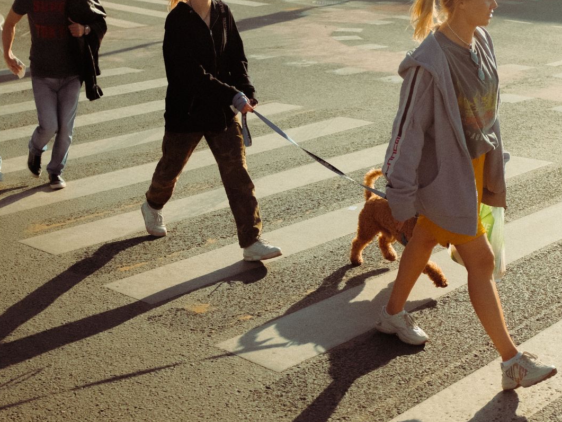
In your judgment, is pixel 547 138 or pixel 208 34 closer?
pixel 208 34

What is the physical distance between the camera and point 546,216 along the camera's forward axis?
7.49 meters

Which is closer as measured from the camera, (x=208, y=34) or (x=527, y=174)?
(x=208, y=34)

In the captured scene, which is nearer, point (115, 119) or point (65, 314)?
point (65, 314)

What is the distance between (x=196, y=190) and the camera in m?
8.29

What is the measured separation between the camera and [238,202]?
6.49 metres

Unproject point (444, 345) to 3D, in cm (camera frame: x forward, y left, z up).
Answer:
(534, -88, -72)

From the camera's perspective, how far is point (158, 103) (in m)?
11.4

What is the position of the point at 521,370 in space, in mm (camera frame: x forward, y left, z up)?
(4652, -1131, -749)

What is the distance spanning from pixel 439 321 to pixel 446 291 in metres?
0.51

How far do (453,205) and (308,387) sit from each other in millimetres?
1134

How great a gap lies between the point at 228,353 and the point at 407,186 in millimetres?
1401

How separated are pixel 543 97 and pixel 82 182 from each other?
19.3 feet

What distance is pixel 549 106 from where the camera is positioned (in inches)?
443

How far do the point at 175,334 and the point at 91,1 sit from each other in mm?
3463

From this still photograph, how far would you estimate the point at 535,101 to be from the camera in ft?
37.9

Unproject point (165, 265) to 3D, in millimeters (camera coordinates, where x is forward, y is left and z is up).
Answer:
(6561, 748, -357)

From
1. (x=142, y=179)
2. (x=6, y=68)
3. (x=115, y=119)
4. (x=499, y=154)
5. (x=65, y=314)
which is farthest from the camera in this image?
(x=6, y=68)

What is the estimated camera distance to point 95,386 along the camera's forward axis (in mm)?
4871

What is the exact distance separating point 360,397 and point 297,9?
15.6 m

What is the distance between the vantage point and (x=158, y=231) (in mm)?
7068

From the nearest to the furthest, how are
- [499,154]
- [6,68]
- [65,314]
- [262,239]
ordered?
[499,154] → [65,314] → [262,239] → [6,68]

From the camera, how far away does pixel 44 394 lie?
4.80 metres
